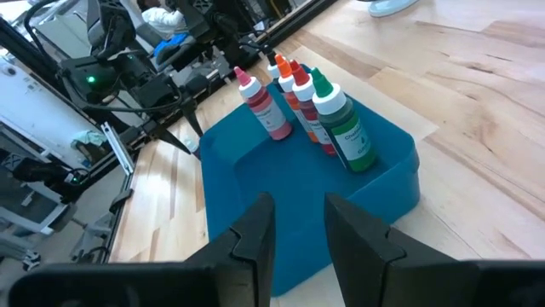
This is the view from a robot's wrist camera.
> What is the distance between the camera and the point at x=477, y=199? (Unit: centimeters)
21.5 cm
> From where this photo was taken, how far away is the point at x=401, y=20? (Unit: centimeters)
45.4 cm
> What's the range from the camera to the point at x=300, y=257? (Unit: centimeters)
21.7 cm
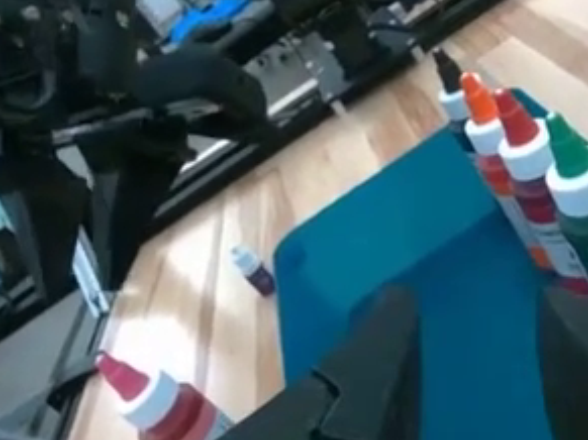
> What is the distance between the camera and the point at x=253, y=360? (Unit: centimeters)
48.2 cm
> From where this photo was taken, how far away is the point at x=35, y=156? (Unit: centimeters)
36.2 cm
> What's the range from the camera to the point at x=239, y=190? (Unit: centimeters)
76.2 cm
